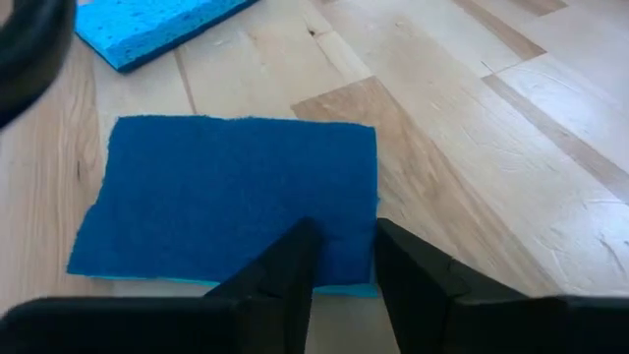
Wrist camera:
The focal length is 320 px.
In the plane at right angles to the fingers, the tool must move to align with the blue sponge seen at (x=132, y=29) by 9.9 cm left and 7.1 cm up.
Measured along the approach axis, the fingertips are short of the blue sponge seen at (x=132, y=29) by 7.0 cm.
